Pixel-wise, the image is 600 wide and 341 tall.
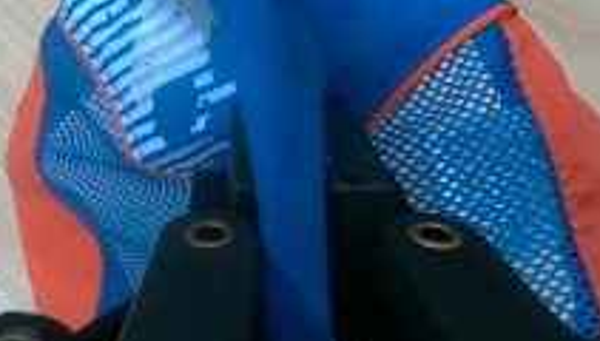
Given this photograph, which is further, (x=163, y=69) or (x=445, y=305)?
(x=163, y=69)

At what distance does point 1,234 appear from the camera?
0.825 feet

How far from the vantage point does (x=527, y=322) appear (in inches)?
2.43

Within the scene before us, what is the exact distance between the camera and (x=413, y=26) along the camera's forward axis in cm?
14.1

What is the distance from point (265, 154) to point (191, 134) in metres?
0.04

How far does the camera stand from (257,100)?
0.275 ft

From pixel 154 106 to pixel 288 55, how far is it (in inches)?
1.98

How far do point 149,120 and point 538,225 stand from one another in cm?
7.7

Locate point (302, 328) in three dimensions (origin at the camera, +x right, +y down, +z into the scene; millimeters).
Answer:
(0, 19, 79)

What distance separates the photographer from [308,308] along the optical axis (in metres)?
0.08

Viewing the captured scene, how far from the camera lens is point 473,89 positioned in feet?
0.42

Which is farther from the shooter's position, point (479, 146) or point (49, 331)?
point (479, 146)

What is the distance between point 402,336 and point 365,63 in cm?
7.7

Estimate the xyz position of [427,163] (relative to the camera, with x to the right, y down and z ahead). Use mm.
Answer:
(24, -2, 125)

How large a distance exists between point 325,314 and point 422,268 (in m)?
0.02

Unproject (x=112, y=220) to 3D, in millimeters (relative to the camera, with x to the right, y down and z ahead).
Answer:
(-43, 11, 139)

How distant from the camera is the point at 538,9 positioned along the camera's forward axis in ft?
1.01

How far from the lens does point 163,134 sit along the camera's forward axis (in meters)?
0.13

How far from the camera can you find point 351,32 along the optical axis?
0.459ft

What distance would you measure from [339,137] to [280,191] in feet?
0.06
